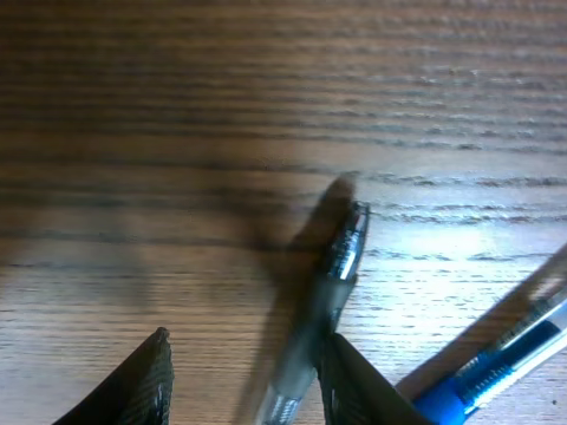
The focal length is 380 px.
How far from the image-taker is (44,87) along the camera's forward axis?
0.08m

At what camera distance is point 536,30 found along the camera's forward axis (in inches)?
3.09

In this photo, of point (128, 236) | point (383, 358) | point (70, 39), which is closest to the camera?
point (70, 39)

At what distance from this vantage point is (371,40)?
7.7 centimetres

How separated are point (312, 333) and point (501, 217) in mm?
54

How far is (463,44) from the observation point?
7.9 cm

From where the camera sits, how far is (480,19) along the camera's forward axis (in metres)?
0.08

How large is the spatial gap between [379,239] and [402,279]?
1.4cm

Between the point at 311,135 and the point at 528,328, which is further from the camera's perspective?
the point at 528,328

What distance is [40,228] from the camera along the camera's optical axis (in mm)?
90

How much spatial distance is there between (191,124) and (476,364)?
10.3 centimetres

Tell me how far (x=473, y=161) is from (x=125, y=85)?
0.255ft

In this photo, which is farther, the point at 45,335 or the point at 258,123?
the point at 45,335

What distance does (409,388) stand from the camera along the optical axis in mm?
122

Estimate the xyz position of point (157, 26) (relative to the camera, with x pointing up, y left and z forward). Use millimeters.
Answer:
(36, 25, 72)

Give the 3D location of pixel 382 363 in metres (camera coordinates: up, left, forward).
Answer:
(-0.044, -0.029, 0.116)

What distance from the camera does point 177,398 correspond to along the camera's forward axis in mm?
119

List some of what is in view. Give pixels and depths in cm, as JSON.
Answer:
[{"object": "blue pen", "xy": [534, 344], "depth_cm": 10.7}]
